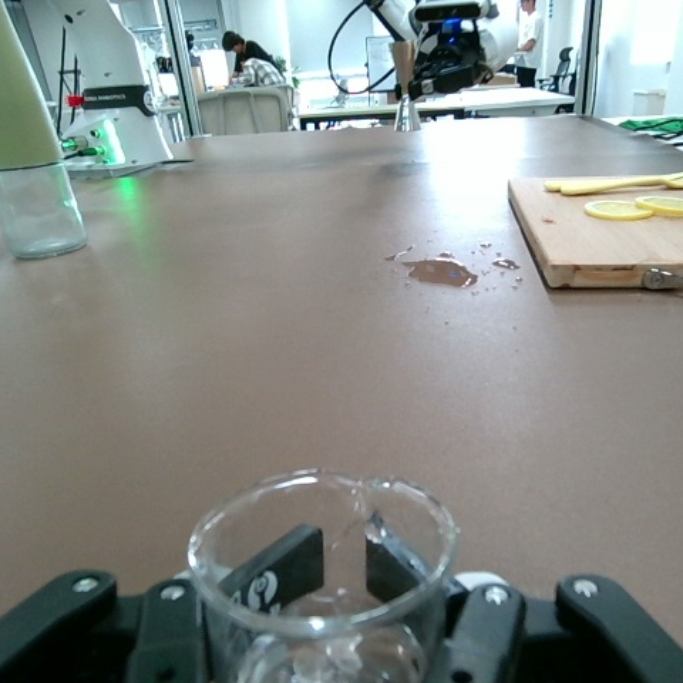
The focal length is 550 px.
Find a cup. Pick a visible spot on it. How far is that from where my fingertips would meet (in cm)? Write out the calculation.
Where the fingertips would meet: at (350, 544), depth ≈ 16.4 cm
Cup: at (320, 565), depth ≈ 14.1 cm
Forward = object depth − fingertip depth = 14.1 − 16.4 = -2.3 cm
Right of the fingertips ≈ -0.6 cm
Down from the fingertips ≈ -0.3 cm
Straight-line distance = √(forward² + right² + down²) = √((-2.3)² + (-0.6)² + (-0.3)²) = 2.4 cm
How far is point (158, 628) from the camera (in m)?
0.10
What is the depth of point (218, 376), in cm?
29.0
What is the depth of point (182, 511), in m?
0.20
